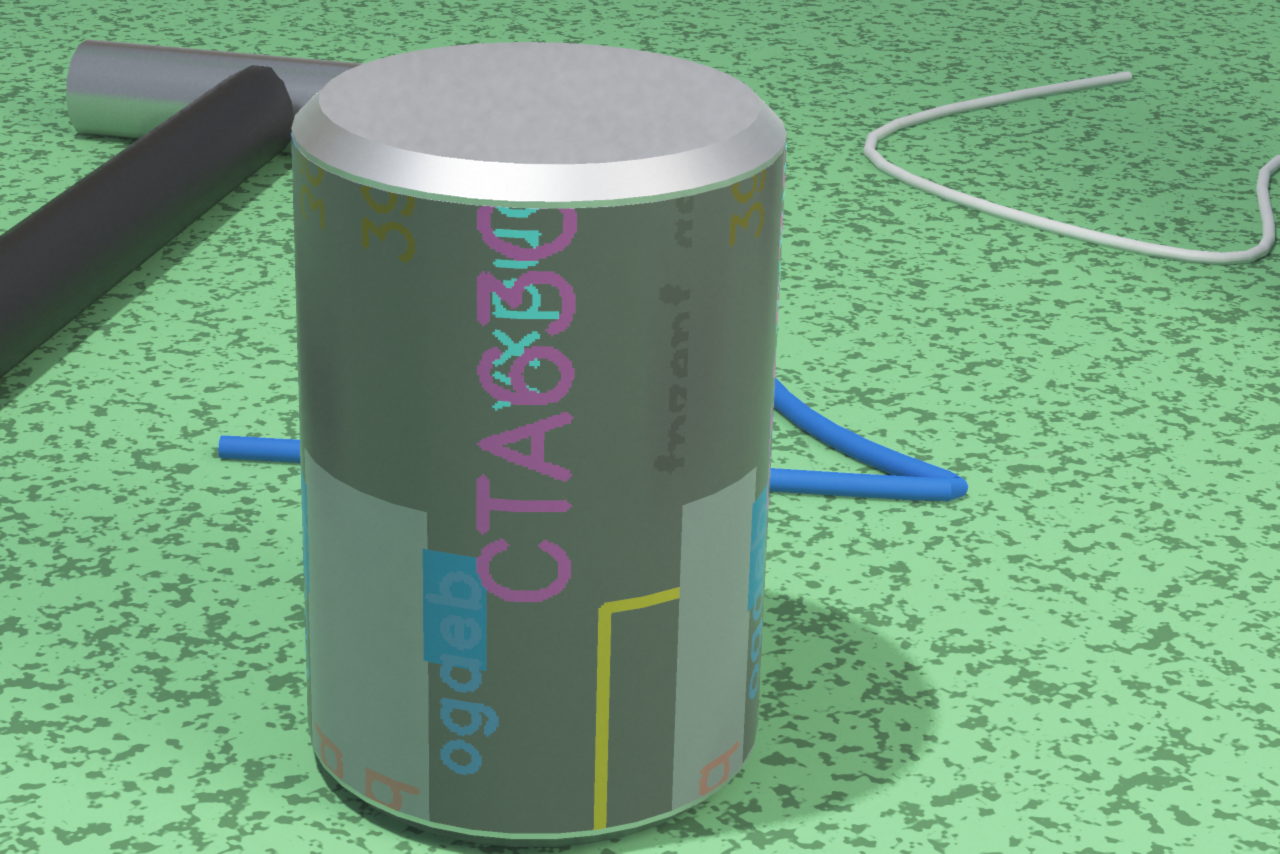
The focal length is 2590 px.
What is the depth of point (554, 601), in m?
0.38
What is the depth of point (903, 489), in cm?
51.9
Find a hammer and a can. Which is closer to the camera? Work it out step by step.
Hammer: at (148, 173), depth ≈ 63.0 cm
Can: at (535, 433), depth ≈ 36.8 cm
Comparison: 36.8 < 63.0
Closer to the camera: can
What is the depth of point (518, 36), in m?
0.85
